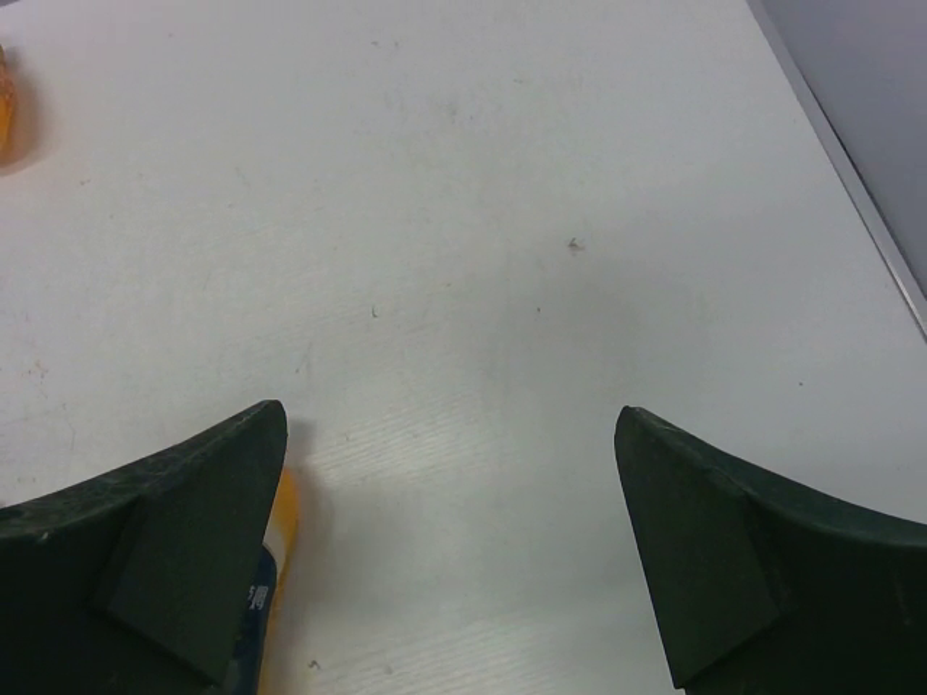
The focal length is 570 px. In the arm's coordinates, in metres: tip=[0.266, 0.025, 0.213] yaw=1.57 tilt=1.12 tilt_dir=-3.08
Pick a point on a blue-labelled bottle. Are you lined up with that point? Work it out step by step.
Blue-labelled bottle: pixel (277, 578)
Spot straight below the gripper: (499, 459)
Gap right in the picture ~ -0.126 m
Gap up in the picture ~ -0.068 m
Picture right, in the arm's axes = (cos(yaw), sin(yaw)) = (cos(1.57), sin(1.57)) = (0.001, 1.000)
Picture up, in the arm's axes = (-sin(yaw), cos(yaw)) = (-1.000, 0.001)
Move = gap right * picture right + gap up * picture up = -0.126 * (0.001, 1.000) + (-0.068) * (-1.000, 0.001) = (0.068, -0.126) m
New position = tip + move = (0.266, 0.025) + (0.068, -0.126) = (0.334, -0.101) m
Length of the move = sqrt(0.068**2 + (-0.126)**2) = 0.143 m
Lined up (within 0.02 m)? 0.143 >= 0.02, so no
